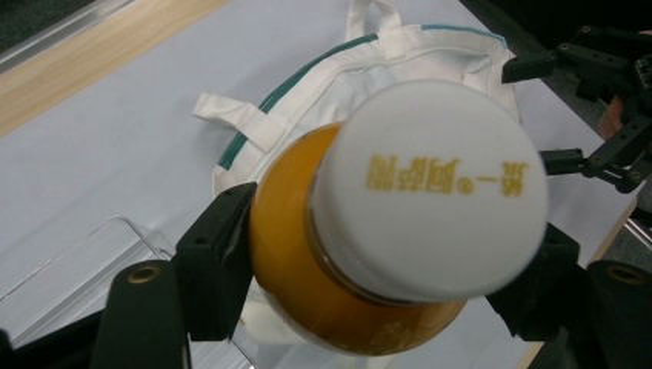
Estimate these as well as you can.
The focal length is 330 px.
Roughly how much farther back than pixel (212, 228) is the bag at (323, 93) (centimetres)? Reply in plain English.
Behind pixel (212, 228), at a greater camera distance, sits the bag at (323, 93), by 19.3 centimetres.
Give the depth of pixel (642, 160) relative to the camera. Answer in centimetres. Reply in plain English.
The estimated depth of pixel (642, 160) from the camera is 22.9 centimetres.
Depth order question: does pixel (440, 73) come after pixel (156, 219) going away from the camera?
Yes
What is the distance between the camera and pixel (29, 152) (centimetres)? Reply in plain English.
Looking through the camera, pixel (29, 152) is about 30.8 centimetres away.
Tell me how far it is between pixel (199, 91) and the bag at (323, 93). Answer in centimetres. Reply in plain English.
The distance of pixel (199, 91) from the bag at (323, 93) is about 15.6 centimetres.
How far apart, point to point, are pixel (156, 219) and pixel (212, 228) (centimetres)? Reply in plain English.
Straight-line distance, pixel (156, 219) to pixel (212, 228): 27.4 centimetres.
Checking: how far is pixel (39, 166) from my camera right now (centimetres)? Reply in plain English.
The distance from the camera to pixel (39, 166) is 30.7 centimetres.
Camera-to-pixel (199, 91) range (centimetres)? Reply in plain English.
Seen from the camera, pixel (199, 91) lies at a depth of 34.9 centimetres.
